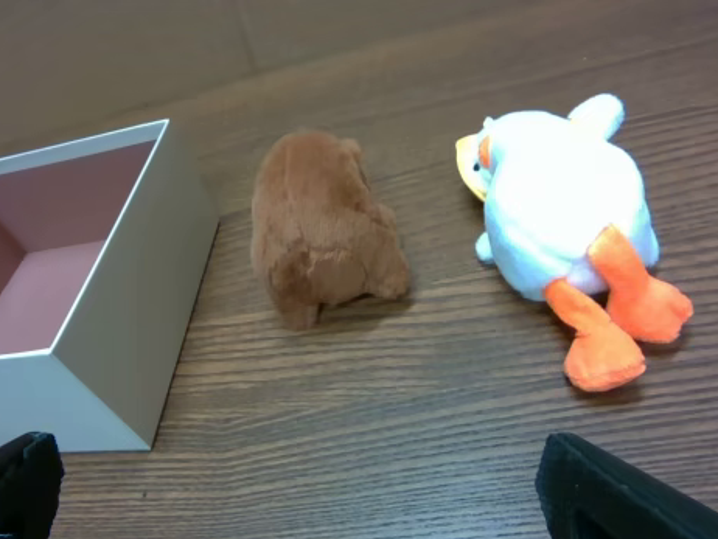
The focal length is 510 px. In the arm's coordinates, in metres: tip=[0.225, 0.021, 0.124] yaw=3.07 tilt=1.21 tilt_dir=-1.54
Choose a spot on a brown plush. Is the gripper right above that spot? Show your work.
Brown plush: pixel (325, 230)
Spot straight below the gripper: below the image
Offset right in the image ≈ -0.005 m
Offset up in the image ≈ 0.155 m
Image right, in the arm's axes = (cos(yaw), sin(yaw)) = (cos(3.07), sin(3.07)) = (-0.997, 0.072)
Image up, in the arm's axes = (-sin(yaw), cos(yaw)) = (-0.072, -0.997)
Move = offset right * image right + offset up * image up = -0.005 * (-0.997, 0.072) + 0.155 * (-0.072, -0.997) = (-0.006, -0.155) m
Goal = tip + move = (0.225, 0.021) + (-0.006, -0.155) = (0.219, -0.134) m
Length of the move = sqrt((-0.006)^2 + (-0.155)^2) = 0.155 m
Lined up (within 0.02 m)? 0.155 >= 0.02, so no
